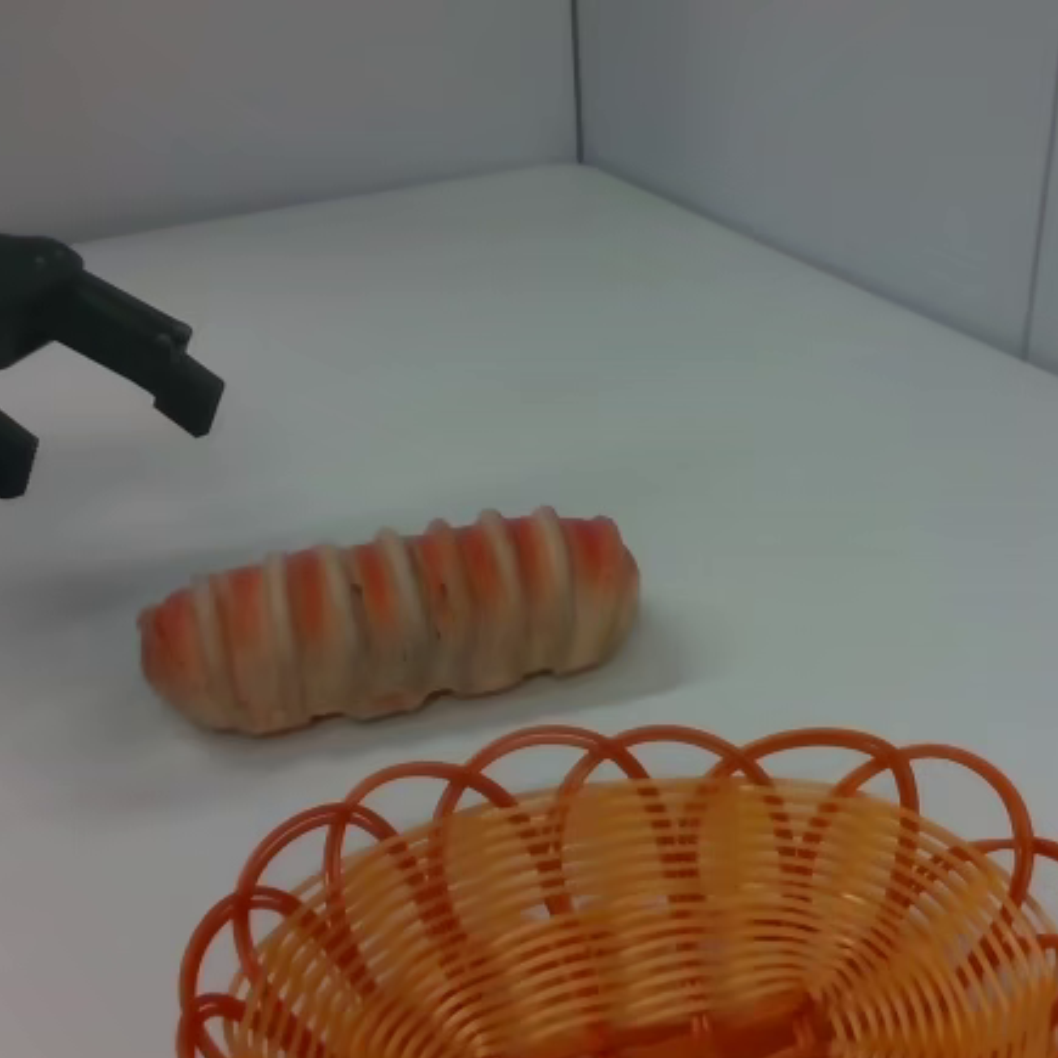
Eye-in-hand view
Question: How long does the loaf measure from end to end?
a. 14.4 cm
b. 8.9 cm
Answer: a. 14.4 cm

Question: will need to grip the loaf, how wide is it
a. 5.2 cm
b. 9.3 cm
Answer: a. 5.2 cm

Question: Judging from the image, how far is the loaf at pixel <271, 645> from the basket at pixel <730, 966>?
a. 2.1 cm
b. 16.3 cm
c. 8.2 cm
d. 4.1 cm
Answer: b. 16.3 cm

